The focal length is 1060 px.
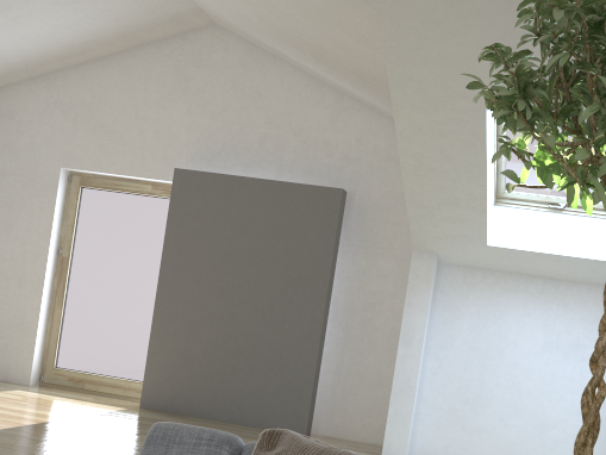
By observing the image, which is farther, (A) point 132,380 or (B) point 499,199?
(A) point 132,380

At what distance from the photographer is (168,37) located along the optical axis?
10483 millimetres

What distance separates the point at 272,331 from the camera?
9551 millimetres

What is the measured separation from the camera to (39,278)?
1049 centimetres

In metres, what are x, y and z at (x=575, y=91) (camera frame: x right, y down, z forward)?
(0.60, -0.30, 2.37)

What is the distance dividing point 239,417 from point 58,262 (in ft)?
8.46

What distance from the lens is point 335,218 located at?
31.3 feet

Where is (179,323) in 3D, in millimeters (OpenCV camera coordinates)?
(-1141, 887, 9769)

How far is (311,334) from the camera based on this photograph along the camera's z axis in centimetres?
946

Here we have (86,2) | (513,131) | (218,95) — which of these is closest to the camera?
(513,131)

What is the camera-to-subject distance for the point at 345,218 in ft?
32.3

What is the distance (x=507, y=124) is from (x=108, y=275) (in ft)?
27.8

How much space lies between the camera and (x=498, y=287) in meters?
8.60

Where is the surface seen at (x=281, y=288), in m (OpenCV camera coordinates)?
(-0.19, 0.56, 9.58)

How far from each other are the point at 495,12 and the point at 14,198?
244 inches

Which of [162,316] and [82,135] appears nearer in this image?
[162,316]

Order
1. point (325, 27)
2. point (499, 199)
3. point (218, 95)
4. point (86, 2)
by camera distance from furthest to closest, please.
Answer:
point (218, 95), point (86, 2), point (499, 199), point (325, 27)

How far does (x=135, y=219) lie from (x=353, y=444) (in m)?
3.19

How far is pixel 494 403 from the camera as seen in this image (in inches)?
334

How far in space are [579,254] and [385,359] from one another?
2258mm

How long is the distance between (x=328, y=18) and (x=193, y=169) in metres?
3.46

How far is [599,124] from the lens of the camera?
8.96 feet
